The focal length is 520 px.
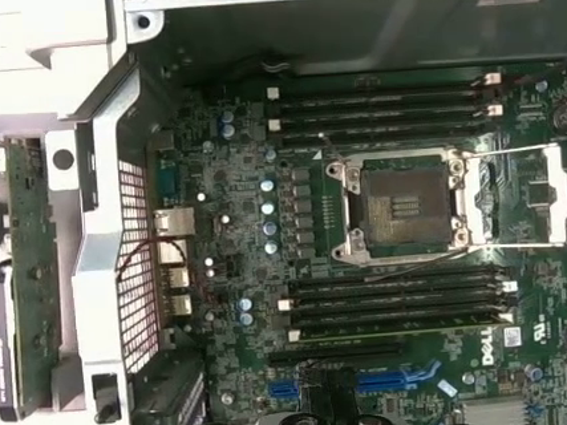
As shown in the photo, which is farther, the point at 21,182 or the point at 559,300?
the point at 559,300

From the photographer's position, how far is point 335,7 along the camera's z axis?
8.54 inches

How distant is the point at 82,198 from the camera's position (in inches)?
8.61

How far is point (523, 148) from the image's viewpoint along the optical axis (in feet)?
1.143

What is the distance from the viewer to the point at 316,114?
0.347 meters

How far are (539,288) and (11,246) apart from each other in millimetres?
331

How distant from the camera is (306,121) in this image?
347mm

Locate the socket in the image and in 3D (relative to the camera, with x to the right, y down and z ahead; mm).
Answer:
(405,206), at (82, -4, 348)

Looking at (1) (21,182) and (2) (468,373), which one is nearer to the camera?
(1) (21,182)

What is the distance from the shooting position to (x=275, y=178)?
0.350m

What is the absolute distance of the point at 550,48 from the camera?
0.328m

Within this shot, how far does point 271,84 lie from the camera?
0.342 meters

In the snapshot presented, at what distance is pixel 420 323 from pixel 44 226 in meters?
0.249

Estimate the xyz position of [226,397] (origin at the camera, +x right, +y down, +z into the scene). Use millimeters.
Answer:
(-38, 125, 349)

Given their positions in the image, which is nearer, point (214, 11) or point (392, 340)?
point (214, 11)

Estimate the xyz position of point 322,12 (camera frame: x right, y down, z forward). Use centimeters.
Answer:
(1.7, -8.5, 22.4)

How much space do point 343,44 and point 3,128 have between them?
190 millimetres

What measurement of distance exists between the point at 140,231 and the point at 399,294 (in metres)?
0.171
